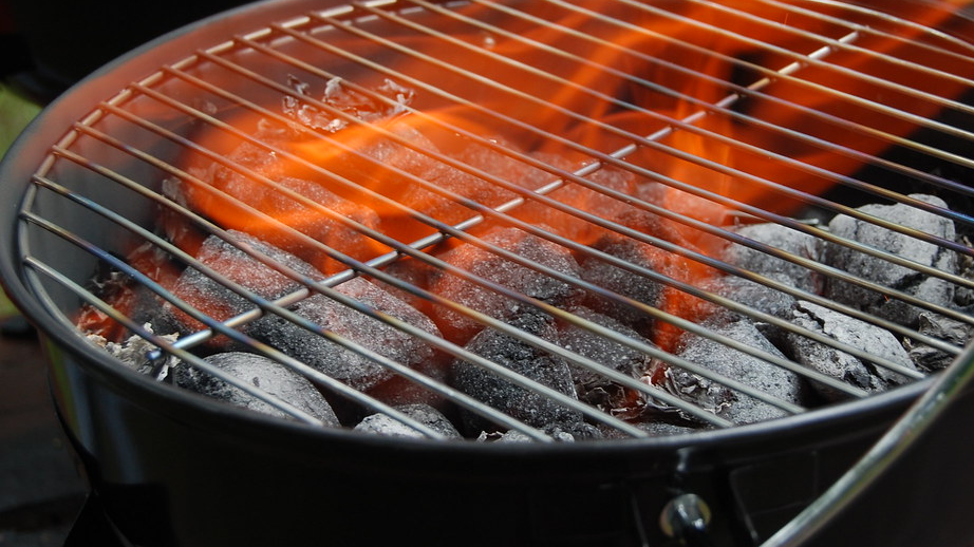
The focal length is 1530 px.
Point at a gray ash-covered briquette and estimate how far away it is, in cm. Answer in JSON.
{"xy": [351, 332], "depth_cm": 45.3}
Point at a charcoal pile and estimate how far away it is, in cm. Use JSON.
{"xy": [522, 291], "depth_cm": 46.9}
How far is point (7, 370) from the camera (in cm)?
67.1
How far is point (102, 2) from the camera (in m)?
0.617
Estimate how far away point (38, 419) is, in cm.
65.3
